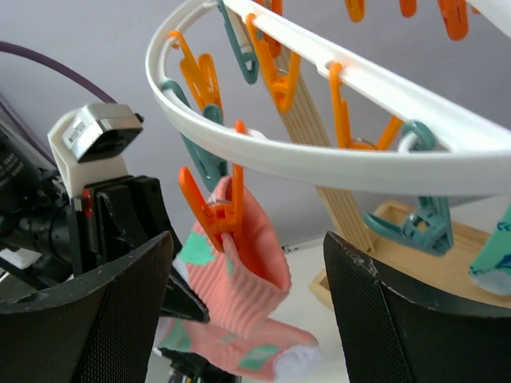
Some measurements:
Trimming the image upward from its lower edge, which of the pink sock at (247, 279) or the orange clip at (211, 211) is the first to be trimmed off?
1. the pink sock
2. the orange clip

1. the pink sock

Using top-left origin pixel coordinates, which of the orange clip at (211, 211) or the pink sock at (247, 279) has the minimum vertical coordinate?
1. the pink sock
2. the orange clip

2. the orange clip

